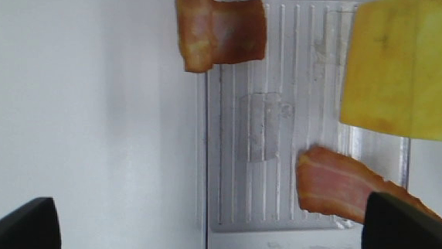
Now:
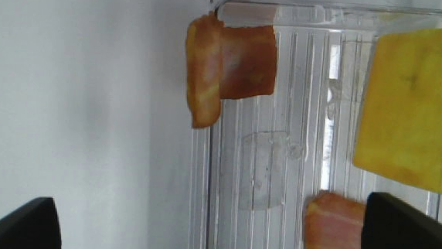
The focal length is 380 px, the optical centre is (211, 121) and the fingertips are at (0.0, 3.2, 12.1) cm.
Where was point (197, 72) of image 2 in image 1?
[186, 26]
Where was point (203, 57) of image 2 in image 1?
[191, 15]
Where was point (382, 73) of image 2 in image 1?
[359, 37]
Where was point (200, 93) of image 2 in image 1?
[190, 43]
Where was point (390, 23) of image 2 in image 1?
out of view
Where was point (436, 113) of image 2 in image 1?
[404, 67]
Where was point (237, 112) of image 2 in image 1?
[234, 77]
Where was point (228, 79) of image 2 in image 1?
[223, 46]
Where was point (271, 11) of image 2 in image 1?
out of view
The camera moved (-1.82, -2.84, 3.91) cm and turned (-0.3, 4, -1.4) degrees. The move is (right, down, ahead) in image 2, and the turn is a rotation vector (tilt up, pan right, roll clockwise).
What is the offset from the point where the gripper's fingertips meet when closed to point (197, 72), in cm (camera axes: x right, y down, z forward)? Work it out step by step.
In image 1: (186, 26)
Lens distortion: small
Corrected for the turn = (186, 26) rotated by (0.3, -4, 1.4) degrees = (162, 22)
Disparity in y = 22 - 72 = -50 px
Pixels from centre = 22 - 121 = -99 px
Depth = (focal length * move down - pixels from centre * move ahead) / disparity = (380 * (-2.84) - (-99) * 3.91) / (-50) = (-1079.2 - (-387.09)) / (-50) = -692.11 / (-50) = 13.8 cm
Right of the camera = (x - centre x) * depth / focal length = (197 - 211) * 13.8 / 380 = -0.5 cm
Down from the camera = (y - centre y) * depth / focal length = (72 - 121) * 13.8 / 380 = -1.8 cm
Offset = (right, down, depth) - fingertips = (-0.5, -1.8, 13.8) - (0.0, 3.2, 12.1) = (-0.5, -5.0, 1.7) cm
Between the fingers? no
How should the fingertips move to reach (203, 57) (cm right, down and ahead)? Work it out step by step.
In image 1: (191, 15)
Lens distortion: small
Corrected for the turn = (191, 15) rotated by (0.3, -4, 1.4) degrees = (167, 11)
Disparity in y = 11 - 57 = -46 px
Pixels from centre = 11 - 121 = -110 px
Depth = (focal length * move down - pixels from centre * move ahead) / disparity = (380 * (-2.84) - (-110) * 3.91) / (-46) = (-1079.2 - (-430.1)) / (-46) = -649.1 / (-46) = 14.1 cm
Right of the camera = (x - centre x) * depth / focal length = (203 - 211) * 14.1 / 380 = -0.3 cm
Down from the camera = (y - centre y) * depth / focal length = (57 - 121) * 14.1 / 380 = -2.4 cm
Offset = (right, down, depth) - fingertips = (-0.3, -2.4, 14.1) - (0.0, 3.2, 12.1) = (-0.3, -5.6, 2.0) cm
Between the fingers? no
